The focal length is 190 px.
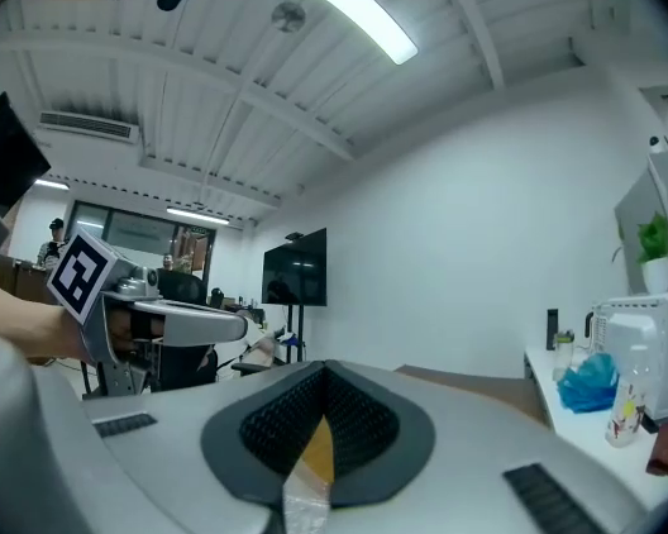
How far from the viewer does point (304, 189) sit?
2.734 metres

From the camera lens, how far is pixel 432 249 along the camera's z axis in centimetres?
130.7

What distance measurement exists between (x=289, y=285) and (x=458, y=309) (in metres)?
1.494

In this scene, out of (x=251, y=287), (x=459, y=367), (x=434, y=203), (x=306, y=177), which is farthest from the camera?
(x=251, y=287)

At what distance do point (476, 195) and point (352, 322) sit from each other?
143.7 centimetres

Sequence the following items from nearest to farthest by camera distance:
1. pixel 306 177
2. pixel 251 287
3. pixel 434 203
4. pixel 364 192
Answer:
pixel 434 203, pixel 364 192, pixel 306 177, pixel 251 287

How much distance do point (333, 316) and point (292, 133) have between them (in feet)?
6.702

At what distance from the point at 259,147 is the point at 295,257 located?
4.780 ft

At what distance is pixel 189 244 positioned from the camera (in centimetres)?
335.1

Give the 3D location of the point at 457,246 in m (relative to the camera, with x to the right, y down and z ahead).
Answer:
(0.843, -0.138, 1.177)

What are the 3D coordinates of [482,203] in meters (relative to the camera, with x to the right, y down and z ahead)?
(1.003, -0.421, 1.067)

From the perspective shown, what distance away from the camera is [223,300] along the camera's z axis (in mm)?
3470

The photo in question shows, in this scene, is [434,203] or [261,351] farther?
[261,351]

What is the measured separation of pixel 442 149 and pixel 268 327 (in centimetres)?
317.0

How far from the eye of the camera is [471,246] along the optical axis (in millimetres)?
1109

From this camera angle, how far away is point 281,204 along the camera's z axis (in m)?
3.214

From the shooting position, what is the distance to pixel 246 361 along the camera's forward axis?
1431 mm

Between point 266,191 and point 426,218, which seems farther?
point 266,191

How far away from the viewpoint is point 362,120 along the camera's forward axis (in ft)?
5.427

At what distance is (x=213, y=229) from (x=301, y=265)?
10.191ft

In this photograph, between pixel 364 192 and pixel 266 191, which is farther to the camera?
pixel 266 191

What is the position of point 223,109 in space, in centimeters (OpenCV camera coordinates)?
(-108.3, -156.7, 137.7)

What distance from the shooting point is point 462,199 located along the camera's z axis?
1171mm
